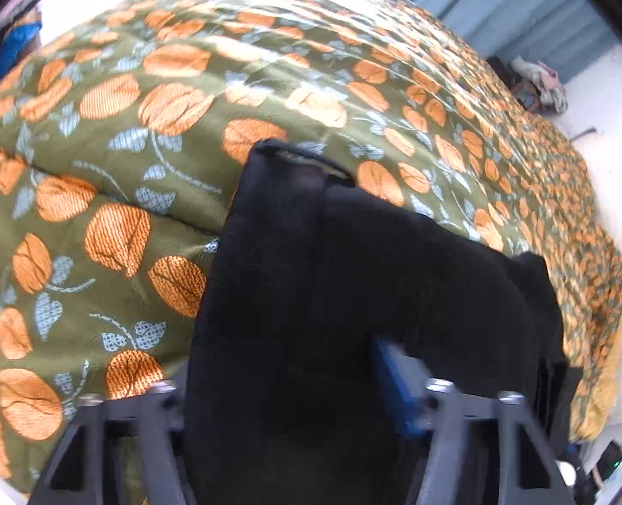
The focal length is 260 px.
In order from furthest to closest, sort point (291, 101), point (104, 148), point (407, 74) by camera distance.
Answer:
point (407, 74) → point (291, 101) → point (104, 148)

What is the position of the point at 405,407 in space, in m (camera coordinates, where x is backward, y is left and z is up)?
(-0.070, -0.031, -0.049)

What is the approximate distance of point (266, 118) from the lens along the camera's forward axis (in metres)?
0.155

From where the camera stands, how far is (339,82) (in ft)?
0.728

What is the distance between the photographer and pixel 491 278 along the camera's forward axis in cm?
14.5

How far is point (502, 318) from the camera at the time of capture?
0.141 m

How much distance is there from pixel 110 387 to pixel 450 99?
17.80 inches

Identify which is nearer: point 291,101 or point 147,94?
point 147,94

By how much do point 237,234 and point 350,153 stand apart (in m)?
0.106

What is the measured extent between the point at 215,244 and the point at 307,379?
7.2 cm

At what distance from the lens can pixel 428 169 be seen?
20.9 cm

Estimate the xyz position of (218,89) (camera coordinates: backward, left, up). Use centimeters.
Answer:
(-15.1, 6.3, 11.5)

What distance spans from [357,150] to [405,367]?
145 mm

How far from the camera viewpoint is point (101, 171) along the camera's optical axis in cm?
10.4

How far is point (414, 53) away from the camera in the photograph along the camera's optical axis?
34.1 cm

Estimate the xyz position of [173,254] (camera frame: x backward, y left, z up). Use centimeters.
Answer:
(-10.7, 6.1, -0.1)

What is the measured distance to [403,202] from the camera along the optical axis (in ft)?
0.577

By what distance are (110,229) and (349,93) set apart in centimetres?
22.4

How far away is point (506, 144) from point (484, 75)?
0.723 metres

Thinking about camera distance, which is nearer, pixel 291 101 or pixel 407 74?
pixel 291 101

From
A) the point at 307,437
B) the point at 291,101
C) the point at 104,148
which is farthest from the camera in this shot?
the point at 291,101

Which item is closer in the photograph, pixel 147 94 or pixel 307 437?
pixel 307 437

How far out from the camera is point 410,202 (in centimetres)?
18.0
